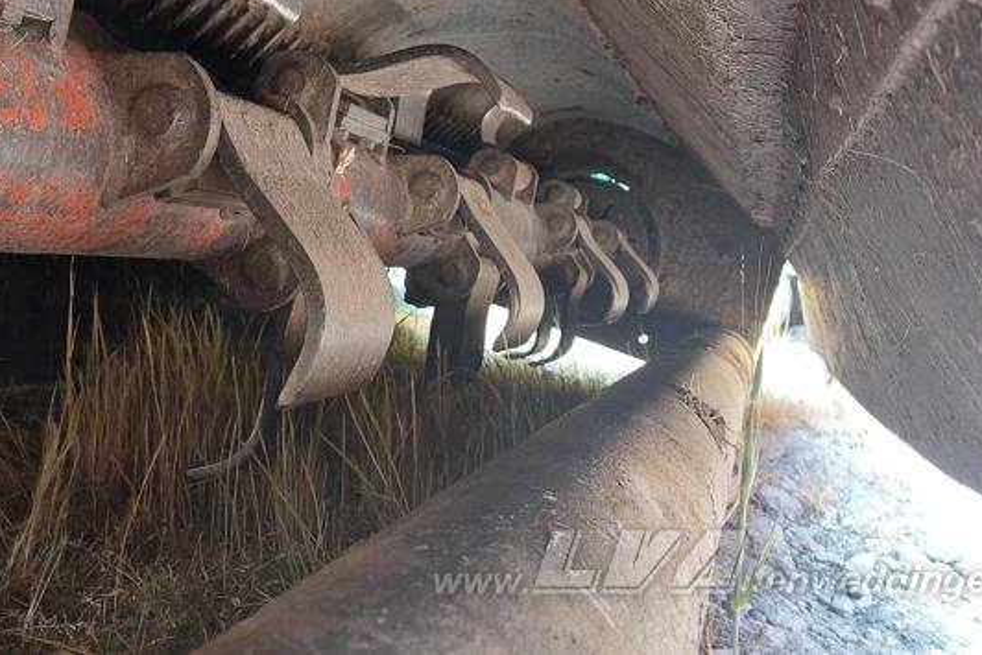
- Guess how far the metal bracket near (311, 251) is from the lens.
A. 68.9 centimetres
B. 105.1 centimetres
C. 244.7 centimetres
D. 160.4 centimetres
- A. 68.9 centimetres
